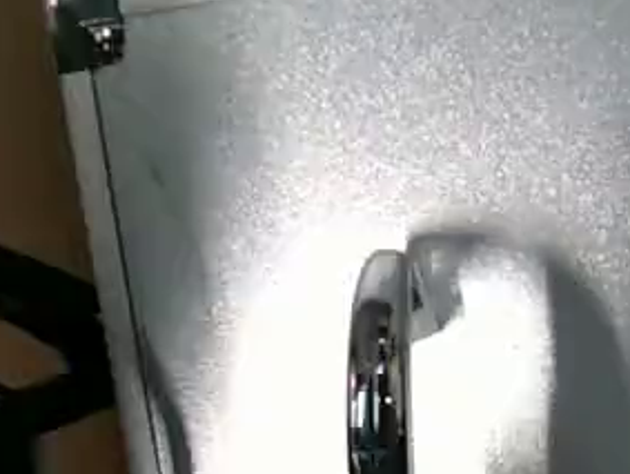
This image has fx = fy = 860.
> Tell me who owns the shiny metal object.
I can't tell from the photo who owns it.
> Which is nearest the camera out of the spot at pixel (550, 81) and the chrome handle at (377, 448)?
Between the spot at pixel (550, 81) and the chrome handle at (377, 448), the one that comes first in depth is the chrome handle at (377, 448).
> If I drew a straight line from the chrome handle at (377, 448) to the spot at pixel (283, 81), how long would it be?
The actual distance between the chrome handle at (377, 448) and the spot at pixel (283, 81) is close to 8.1 centimetres.
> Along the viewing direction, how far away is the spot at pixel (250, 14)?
The camera is separated from the spot at pixel (250, 14) by 18.1 centimetres.
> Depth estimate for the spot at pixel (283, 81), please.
The spot at pixel (283, 81) has a depth from the camera of 18.0 centimetres.
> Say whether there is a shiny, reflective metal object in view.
Yes, there is.
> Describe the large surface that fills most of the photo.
It is a pale grey, speckled surface with a bright glare on it.
